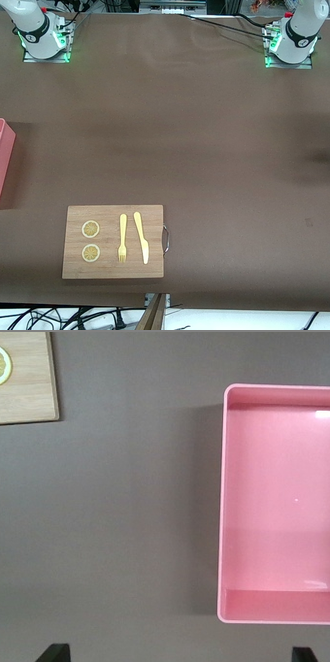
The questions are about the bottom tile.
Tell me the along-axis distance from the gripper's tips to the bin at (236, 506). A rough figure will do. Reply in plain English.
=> The along-axis distance from the fingertips to the bin at (236, 506) works out to 0.44 metres.
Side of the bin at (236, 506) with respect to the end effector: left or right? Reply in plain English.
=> The lateral correction needed for the bin at (236, 506) is to the right.
